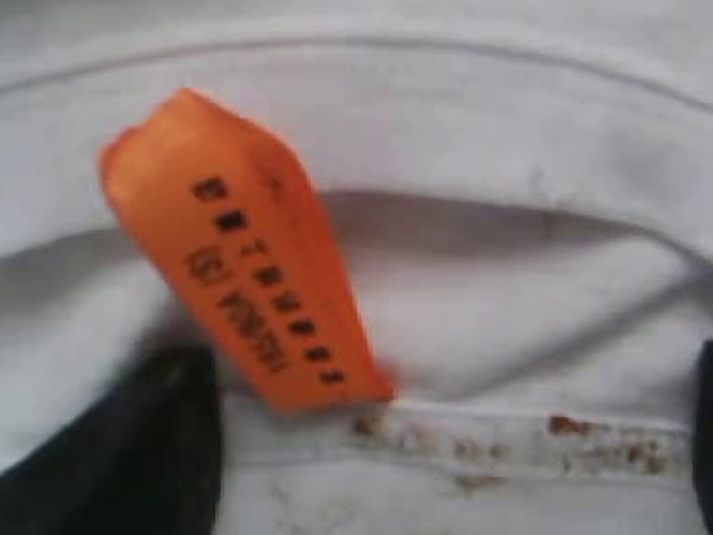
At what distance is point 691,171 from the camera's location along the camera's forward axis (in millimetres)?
100

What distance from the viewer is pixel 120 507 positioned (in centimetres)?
9.5

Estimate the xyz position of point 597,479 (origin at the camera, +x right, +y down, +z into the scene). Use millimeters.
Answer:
(32, 28, 123)

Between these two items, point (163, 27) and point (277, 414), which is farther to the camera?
point (277, 414)

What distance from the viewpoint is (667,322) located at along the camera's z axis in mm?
113

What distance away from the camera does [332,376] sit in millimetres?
112

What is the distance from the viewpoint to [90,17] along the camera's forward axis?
0.095 m

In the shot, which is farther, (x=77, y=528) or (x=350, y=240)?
(x=350, y=240)

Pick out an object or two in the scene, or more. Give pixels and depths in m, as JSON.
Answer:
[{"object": "orange tag", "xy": [246, 257], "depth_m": 0.098}, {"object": "ribbed collar", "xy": [599, 133], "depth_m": 0.098}]

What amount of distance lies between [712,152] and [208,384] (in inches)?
2.62

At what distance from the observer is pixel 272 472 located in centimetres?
12.7

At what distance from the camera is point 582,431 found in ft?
0.390

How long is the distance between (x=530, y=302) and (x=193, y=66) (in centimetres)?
4.6

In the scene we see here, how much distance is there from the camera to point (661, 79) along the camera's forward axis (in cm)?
9.6

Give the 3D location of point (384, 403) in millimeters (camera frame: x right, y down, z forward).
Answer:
(4, 17, 117)

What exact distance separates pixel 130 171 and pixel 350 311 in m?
0.029
